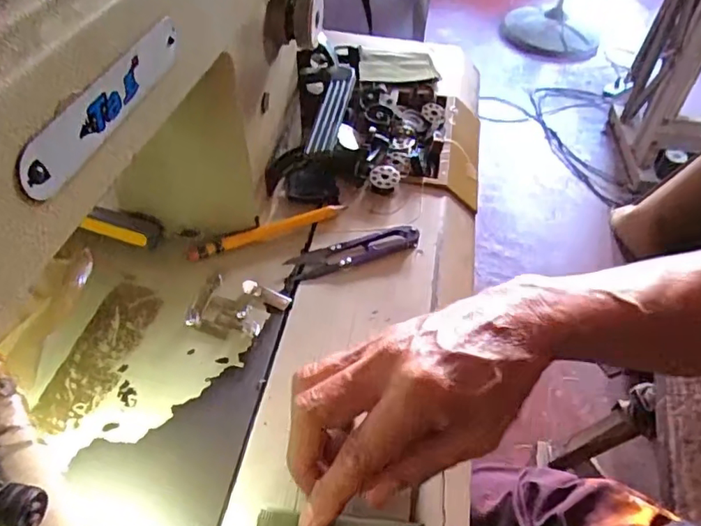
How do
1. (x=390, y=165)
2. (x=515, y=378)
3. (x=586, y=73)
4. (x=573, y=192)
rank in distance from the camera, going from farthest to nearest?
(x=586, y=73), (x=573, y=192), (x=390, y=165), (x=515, y=378)

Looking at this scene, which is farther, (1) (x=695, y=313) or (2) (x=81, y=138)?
(1) (x=695, y=313)

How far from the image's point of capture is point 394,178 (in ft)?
1.457

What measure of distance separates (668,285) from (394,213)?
195 millimetres

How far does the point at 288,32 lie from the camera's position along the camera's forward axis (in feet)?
1.264

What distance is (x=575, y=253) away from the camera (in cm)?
161.8

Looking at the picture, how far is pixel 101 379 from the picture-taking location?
0.318 m

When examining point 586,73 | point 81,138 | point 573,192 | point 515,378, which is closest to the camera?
point 81,138

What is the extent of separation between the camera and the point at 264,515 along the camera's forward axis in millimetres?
264

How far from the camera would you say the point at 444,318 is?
10.87 inches

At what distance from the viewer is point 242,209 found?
389 millimetres

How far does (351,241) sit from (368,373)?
16.2cm

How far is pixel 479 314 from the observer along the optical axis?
0.902 feet

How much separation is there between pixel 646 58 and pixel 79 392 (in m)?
2.171

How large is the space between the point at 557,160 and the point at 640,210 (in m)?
0.428

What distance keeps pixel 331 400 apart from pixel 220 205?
0.188 meters

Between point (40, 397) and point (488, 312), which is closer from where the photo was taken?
point (488, 312)

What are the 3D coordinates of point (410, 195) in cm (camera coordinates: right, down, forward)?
(4.9, -5.5, 44.2)

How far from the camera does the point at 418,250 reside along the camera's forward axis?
40.3 cm

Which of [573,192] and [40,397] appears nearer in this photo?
[40,397]

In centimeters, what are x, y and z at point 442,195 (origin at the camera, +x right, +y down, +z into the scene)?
(7.7, -5.6, 44.9)

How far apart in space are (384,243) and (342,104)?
126 mm

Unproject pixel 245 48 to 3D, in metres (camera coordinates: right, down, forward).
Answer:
(-0.063, -0.129, 0.323)
